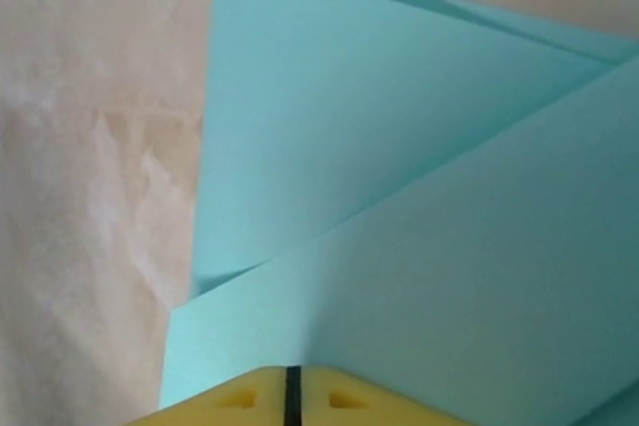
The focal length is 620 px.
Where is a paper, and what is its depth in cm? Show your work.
Location: (523, 283)
Edge pixels: (460, 157), (597, 406)
Size in the image = √((597 − 460)² + (406 − 157)²) = 284 px
Physical size ≈ 2.8 cm
Distance = focal length × physical size / size in the image = 620 × 2.8 / 284 = 6.1 cm
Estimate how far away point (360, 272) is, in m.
0.08
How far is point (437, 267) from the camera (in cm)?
7.2
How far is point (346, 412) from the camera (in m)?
0.07
